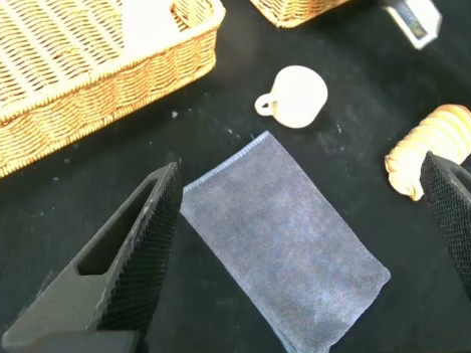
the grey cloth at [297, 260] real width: 11.3 cm
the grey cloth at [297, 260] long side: 17.8 cm
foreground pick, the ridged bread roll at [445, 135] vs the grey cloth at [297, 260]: the grey cloth
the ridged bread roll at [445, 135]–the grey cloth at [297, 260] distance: 21.7 cm
